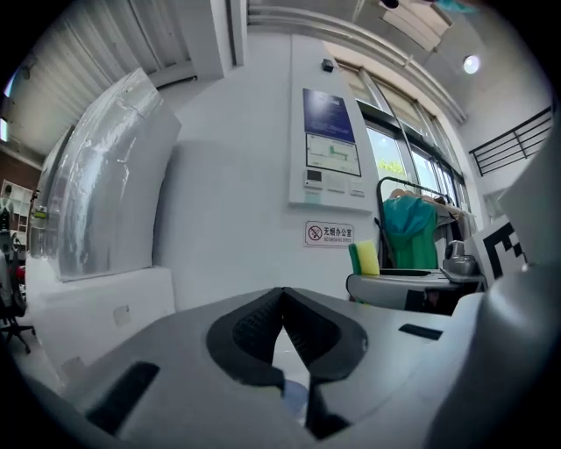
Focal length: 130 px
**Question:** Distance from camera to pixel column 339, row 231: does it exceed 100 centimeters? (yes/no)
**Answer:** no

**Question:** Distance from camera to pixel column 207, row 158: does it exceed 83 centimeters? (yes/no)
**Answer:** no

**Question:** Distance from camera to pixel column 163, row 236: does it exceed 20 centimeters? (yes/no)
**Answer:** yes

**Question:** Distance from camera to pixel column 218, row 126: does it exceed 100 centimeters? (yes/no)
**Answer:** no

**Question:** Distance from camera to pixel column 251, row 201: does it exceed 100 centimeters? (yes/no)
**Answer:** no

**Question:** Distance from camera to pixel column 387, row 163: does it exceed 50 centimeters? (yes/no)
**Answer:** yes

